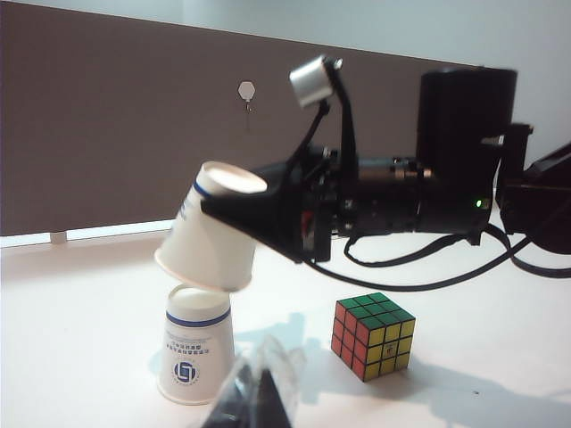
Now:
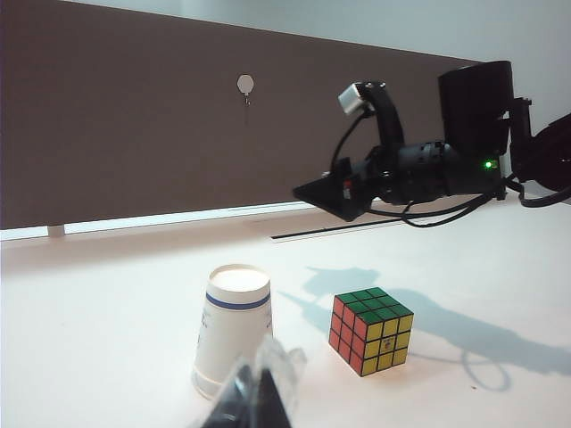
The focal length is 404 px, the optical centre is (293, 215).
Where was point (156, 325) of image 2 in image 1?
[157, 330]
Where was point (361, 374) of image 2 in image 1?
[363, 380]
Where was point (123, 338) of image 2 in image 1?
[124, 344]
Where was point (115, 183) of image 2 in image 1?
[116, 189]
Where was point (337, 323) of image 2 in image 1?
[339, 328]
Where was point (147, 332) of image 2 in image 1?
[148, 338]
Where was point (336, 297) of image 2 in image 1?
[338, 302]
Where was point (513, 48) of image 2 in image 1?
[511, 54]
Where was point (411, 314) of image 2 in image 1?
[413, 319]
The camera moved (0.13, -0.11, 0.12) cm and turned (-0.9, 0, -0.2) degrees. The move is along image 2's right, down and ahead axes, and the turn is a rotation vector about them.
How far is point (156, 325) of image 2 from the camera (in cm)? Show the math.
Same point in image 1: (157, 330)
Lens distortion: small
Without the rotation = (157, 330) rotated by (0.9, 0, 0.2) degrees = (157, 323)
Shift in y = 323 − 325 = -2 px, too small to triangulate
Depth by eye ≈ 43.8 cm
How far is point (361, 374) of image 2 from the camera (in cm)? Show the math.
Same point in image 1: (363, 380)
Lens distortion: small
Without the rotation = (363, 380) rotated by (0.9, 0, 0.2) degrees = (362, 373)
Shift in x = 362 − 361 = 1 px, too small to triangulate
Depth by eye ≈ 38.3 cm
